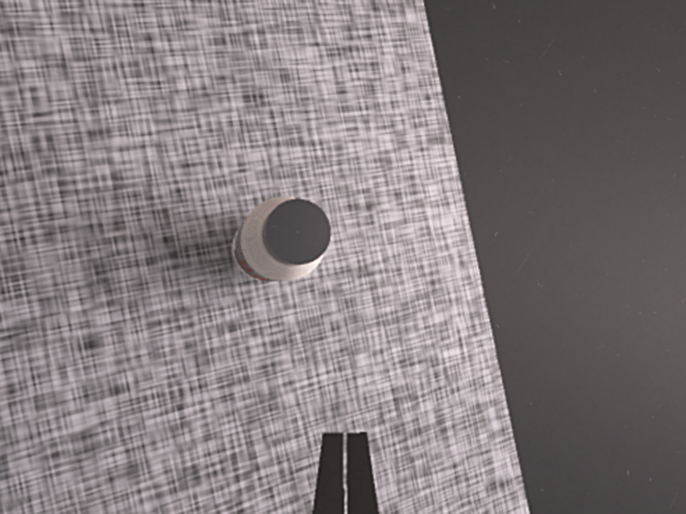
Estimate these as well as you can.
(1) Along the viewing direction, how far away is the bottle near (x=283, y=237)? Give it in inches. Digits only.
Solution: 7.8
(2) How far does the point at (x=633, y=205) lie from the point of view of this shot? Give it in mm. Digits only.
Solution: 414
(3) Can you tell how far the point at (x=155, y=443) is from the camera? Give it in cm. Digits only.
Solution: 28.2
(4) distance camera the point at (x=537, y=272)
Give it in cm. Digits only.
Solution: 37.7
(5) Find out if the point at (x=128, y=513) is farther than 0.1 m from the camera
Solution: Yes
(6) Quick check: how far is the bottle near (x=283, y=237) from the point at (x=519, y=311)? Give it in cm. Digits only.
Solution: 24.8
